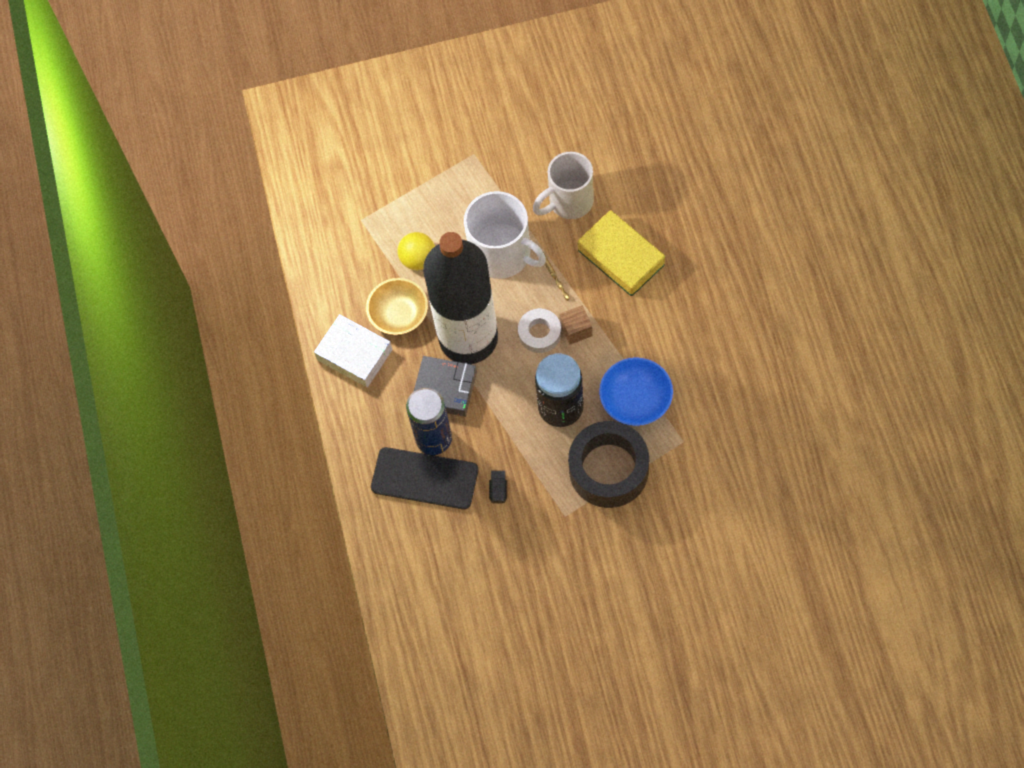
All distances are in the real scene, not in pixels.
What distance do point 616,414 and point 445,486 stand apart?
265 millimetres

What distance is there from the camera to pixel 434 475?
2.673 meters

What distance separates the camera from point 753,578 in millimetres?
2599

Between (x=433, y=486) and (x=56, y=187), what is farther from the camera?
(x=433, y=486)

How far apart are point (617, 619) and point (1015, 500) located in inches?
22.86

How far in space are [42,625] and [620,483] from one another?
120.9 centimetres

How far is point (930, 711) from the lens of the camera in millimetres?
2517

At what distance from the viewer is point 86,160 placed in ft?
8.599

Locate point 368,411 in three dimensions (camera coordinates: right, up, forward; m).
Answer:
(-0.208, -0.040, 2.724)

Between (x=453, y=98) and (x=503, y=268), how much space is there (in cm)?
32.2

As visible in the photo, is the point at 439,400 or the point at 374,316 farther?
the point at 374,316

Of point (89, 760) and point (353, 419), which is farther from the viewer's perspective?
point (89, 760)

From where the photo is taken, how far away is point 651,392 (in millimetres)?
2707

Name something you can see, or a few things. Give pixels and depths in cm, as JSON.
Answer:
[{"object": "mug", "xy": [568, 187], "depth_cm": 284.1}]

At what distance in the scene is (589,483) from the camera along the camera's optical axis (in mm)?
2614

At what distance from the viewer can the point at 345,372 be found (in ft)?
8.962

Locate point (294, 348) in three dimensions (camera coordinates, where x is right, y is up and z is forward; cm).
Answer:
(-39.9, 6.5, 345.2)

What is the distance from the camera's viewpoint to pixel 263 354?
3451 mm
